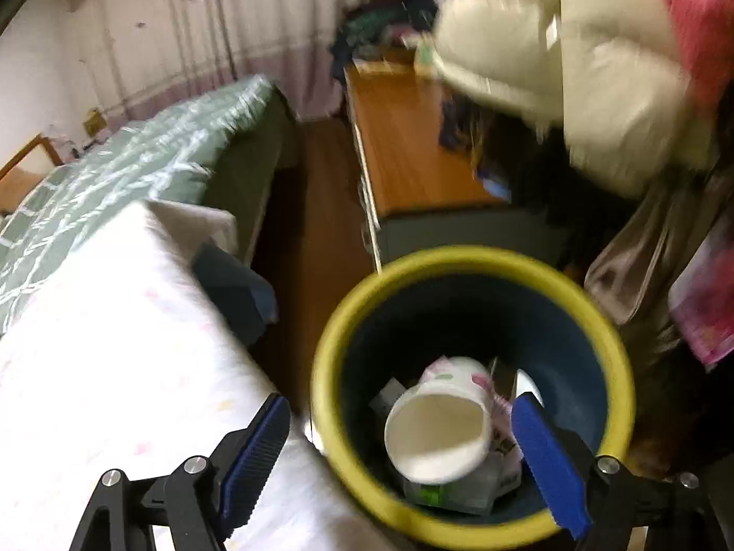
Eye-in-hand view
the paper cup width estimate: 0.066 m
